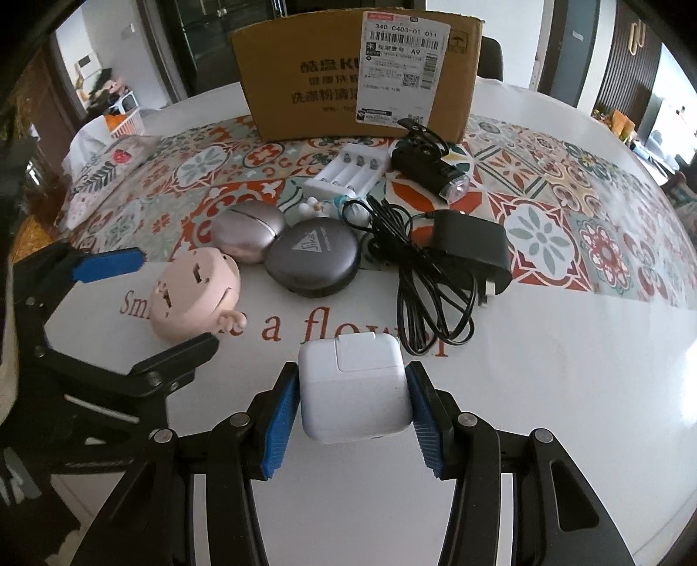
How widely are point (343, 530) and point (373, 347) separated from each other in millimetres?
108

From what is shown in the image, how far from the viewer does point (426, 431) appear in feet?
0.265

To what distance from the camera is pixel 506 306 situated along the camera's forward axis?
6.26 inches

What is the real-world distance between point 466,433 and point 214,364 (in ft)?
0.496

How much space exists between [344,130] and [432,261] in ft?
0.631

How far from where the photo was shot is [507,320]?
15.5 centimetres

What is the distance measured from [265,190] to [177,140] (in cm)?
30.6

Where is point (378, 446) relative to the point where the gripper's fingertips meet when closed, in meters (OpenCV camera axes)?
(0.013, 0.043, 0.000)

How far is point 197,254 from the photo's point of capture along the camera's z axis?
15.5 centimetres

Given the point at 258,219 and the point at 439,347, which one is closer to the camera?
the point at 439,347

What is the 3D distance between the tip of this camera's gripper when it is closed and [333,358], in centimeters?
2.7

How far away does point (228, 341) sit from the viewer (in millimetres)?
162

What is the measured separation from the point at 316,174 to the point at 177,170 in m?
0.215

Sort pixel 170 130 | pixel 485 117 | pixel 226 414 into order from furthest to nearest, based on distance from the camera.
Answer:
pixel 170 130
pixel 485 117
pixel 226 414

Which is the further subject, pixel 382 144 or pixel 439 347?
pixel 382 144

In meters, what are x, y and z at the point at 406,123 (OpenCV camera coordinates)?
(0.045, -0.146, 0.184)

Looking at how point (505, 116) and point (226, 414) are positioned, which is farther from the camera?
point (505, 116)

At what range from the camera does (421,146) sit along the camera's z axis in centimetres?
19.7

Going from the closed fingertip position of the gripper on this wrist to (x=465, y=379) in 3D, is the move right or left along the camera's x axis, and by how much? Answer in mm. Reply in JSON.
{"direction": "right", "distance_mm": 65}

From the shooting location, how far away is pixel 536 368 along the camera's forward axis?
13.9cm

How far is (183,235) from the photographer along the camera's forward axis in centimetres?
21.2

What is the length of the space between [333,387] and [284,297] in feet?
0.294

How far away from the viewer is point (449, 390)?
140 mm

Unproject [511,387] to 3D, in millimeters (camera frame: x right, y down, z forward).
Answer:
(96, 53, 136)

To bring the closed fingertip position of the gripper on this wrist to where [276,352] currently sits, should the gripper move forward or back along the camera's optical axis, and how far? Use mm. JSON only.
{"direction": "forward", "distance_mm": 28}

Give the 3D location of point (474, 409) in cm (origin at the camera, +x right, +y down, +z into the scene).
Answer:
(7.0, 6.2, 13.3)

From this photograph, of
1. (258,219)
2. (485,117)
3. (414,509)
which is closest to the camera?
(414,509)
